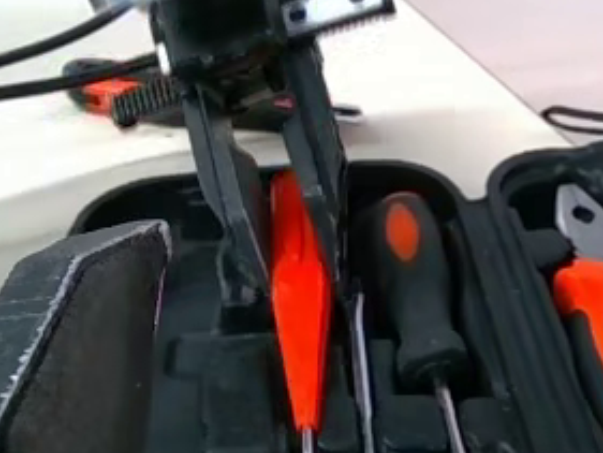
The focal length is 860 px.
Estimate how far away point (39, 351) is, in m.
0.065
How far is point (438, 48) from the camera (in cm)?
49.1
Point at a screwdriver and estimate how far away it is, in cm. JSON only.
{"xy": [408, 243], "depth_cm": 28.9}
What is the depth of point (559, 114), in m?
0.430
